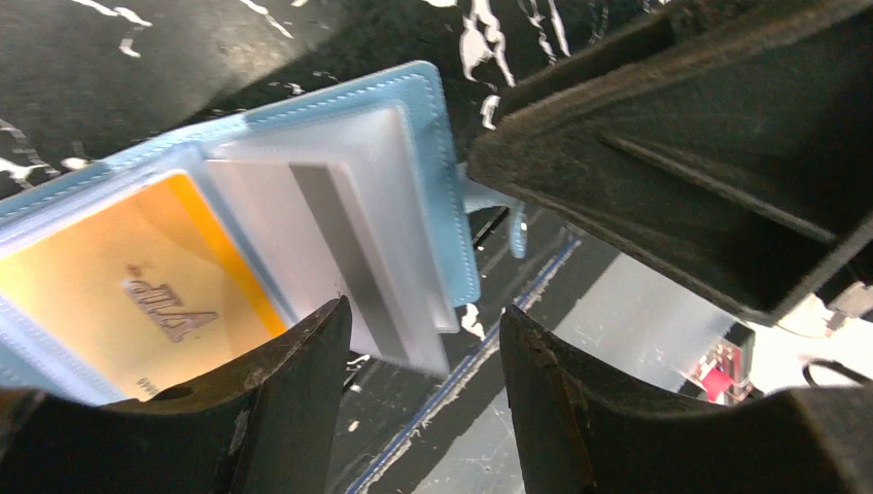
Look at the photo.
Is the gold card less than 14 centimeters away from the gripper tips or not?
Yep.

